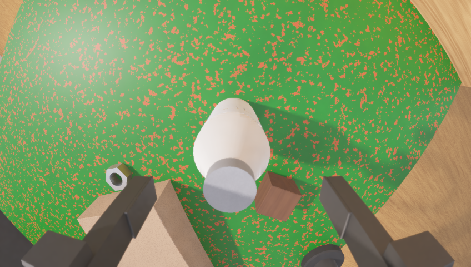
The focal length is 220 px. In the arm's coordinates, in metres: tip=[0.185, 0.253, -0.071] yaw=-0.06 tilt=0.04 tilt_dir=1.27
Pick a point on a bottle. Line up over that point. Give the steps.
Bottle: at (231, 141)
Spot straight below the gripper: (238, 181)
Gap right in the image ~ -0.005 m
Gap up in the image ~ 0.013 m
Image right, in the arm's axes = (cos(yaw), sin(yaw)) = (cos(-0.06), sin(-0.06)) = (0.998, -0.060)
Image up, in the arm's axes = (-sin(yaw), cos(yaw)) = (0.060, 0.998)
Move = gap right * image right + gap up * image up = -0.005 * (0.998, -0.060) + 0.013 * (0.060, 0.998) = (-0.004, 0.013) m
Goal = tip + move = (0.185, 0.253) + (-0.004, 0.013) = (0.181, 0.266) m
Length of the move = sqrt((-0.004)**2 + 0.013**2) = 0.014 m
Lined up before the move (within 0.02 m)? 0.014 < 0.02, so yes
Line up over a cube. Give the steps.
Cube: at (276, 196)
Spot straight below the gripper: (238, 181)
Gap right in the image ~ 0.053 m
Gap up in the image ~ -0.100 m
Image right, in the arm's axes = (cos(yaw), sin(yaw)) = (cos(-0.06), sin(-0.06)) = (0.998, -0.060)
Image up, in the arm's axes = (-sin(yaw), cos(yaw)) = (0.060, 0.998)
Move = gap right * image right + gap up * image up = 0.053 * (0.998, -0.060) + (-0.100) * (0.060, 0.998) = (0.047, -0.103) m
Goal = tip + move = (0.185, 0.253) + (0.047, -0.103) = (0.232, 0.150) m
Length of the move = sqrt(0.047**2 + (-0.103)**2) = 0.113 m
Lined up before the move (within 0.02 m)? 0.113 >= 0.02, so no
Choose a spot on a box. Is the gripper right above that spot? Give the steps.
Box: at (157, 233)
Spot straight below the gripper: (238, 181)
Gap right in the image ~ -0.108 m
Gap up in the image ~ -0.146 m
Image right, in the arm's axes = (cos(yaw), sin(yaw)) = (cos(-0.06), sin(-0.06)) = (0.998, -0.060)
Image up, in the arm's axes = (-sin(yaw), cos(yaw)) = (0.060, 0.998)
Move = gap right * image right + gap up * image up = -0.108 * (0.998, -0.060) + (-0.146) * (0.060, 0.998) = (-0.117, -0.139) m
Goal = tip + move = (0.185, 0.253) + (-0.117, -0.139) = (0.068, 0.114) m
Length of the move = sqrt((-0.117)**2 + (-0.139)**2) = 0.182 m
Lined up (within 0.02 m)? 0.182 >= 0.02, so no
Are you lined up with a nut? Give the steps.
Nut: at (114, 178)
Spot straight below the gripper: (238, 181)
Gap right in the image ~ -0.203 m
Gap up in the image ~ -0.099 m
Image right, in the arm's axes = (cos(yaw), sin(yaw)) = (cos(-0.06), sin(-0.06)) = (0.998, -0.060)
Image up, in the arm's axes = (-sin(yaw), cos(yaw)) = (0.060, 0.998)
Move = gap right * image right + gap up * image up = -0.203 * (0.998, -0.060) + (-0.099) * (0.060, 0.998) = (-0.209, -0.087) m
Goal = tip + move = (0.185, 0.253) + (-0.209, -0.087) = (-0.024, 0.166) m
Length of the move = sqrt((-0.209)**2 + (-0.087)**2) = 0.226 m
Lined up (within 0.02 m)? 0.226 >= 0.02, so no
